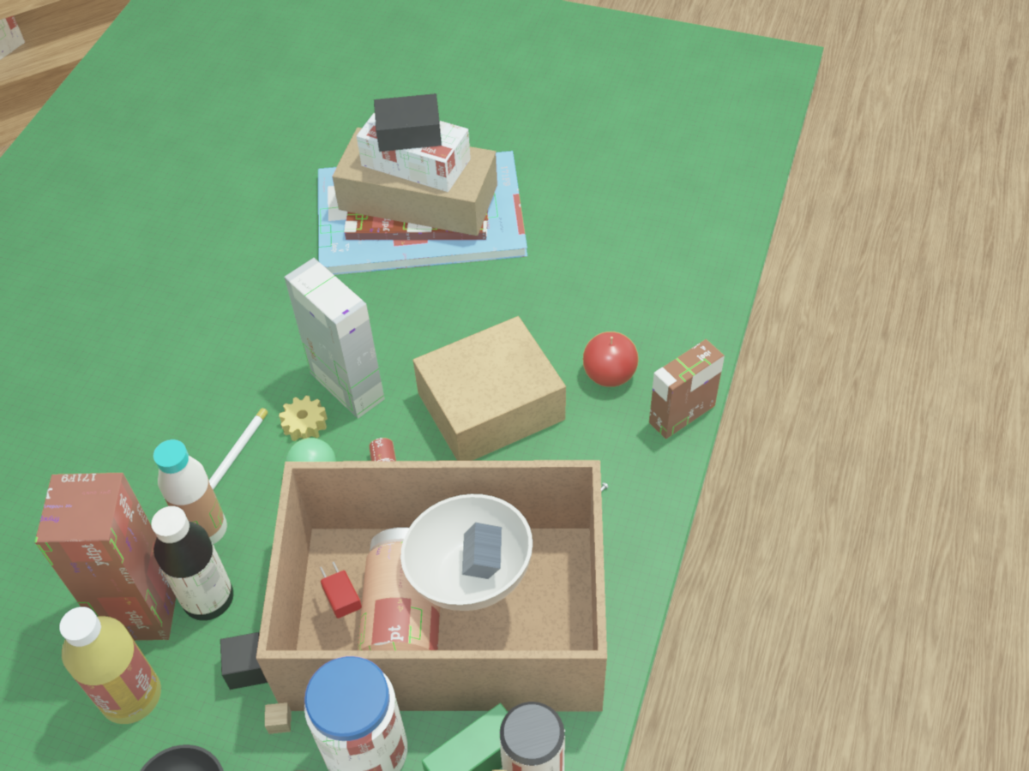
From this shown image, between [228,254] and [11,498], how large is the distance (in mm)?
390

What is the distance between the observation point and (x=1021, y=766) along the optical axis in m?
1.758

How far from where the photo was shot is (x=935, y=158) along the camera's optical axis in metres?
2.511

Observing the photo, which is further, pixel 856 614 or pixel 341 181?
pixel 856 614

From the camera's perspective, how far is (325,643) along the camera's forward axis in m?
1.165

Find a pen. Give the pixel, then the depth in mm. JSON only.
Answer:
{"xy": [237, 448], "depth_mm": 1296}

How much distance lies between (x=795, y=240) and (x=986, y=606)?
0.818 meters

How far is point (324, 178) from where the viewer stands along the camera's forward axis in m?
1.529

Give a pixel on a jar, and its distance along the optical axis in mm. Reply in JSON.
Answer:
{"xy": [355, 717], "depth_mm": 984}

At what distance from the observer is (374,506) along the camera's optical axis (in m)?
1.203

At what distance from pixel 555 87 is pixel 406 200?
0.340m

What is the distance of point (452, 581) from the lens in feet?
3.715

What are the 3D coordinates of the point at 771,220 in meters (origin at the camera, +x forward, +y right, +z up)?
(1.485, 0.317, 0.203)

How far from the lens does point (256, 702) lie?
3.723ft

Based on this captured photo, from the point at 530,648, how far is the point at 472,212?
527 mm

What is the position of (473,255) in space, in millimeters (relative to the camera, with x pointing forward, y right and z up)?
(1452, -49, 157)

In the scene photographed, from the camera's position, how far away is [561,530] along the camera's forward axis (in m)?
1.232

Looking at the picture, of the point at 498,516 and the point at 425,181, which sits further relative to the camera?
the point at 425,181

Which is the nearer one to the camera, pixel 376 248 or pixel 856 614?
pixel 376 248
